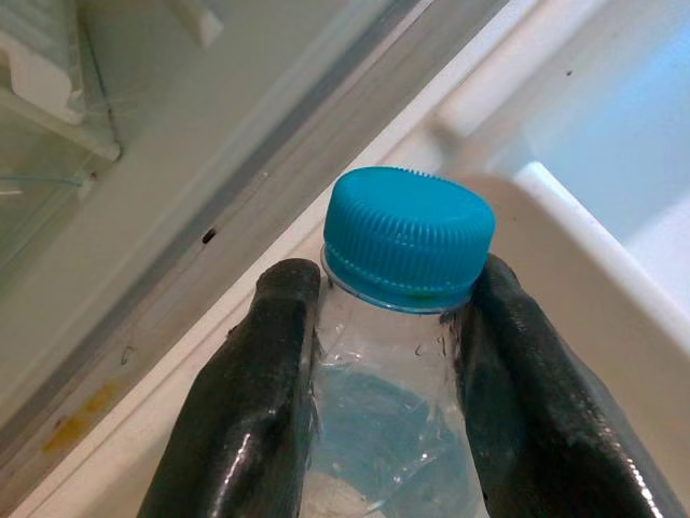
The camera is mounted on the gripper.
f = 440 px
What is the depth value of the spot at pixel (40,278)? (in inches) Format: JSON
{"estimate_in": 11.8}

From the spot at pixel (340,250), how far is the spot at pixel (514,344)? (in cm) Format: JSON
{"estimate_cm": 3.2}

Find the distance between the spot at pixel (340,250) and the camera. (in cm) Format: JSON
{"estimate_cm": 7.6}

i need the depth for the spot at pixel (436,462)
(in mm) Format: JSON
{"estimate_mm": 99}

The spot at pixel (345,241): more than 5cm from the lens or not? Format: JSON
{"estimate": true}

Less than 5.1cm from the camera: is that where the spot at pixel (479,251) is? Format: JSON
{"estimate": false}

